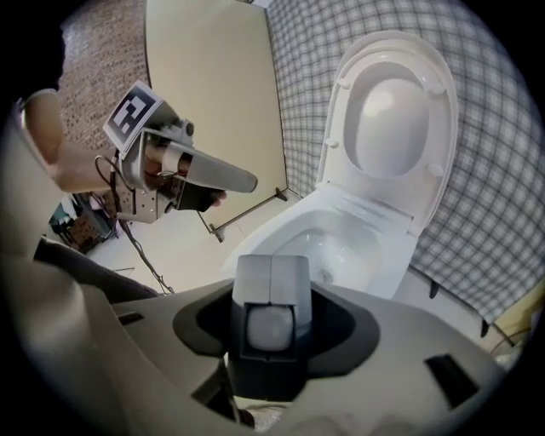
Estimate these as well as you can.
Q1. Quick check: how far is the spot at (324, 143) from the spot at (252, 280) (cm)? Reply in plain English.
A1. 46.3 centimetres

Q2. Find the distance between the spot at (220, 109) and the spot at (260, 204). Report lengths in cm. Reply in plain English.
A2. Around 85.0 centimetres, point to point.

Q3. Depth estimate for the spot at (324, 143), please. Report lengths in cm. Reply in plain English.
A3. Around 38.5 centimetres.

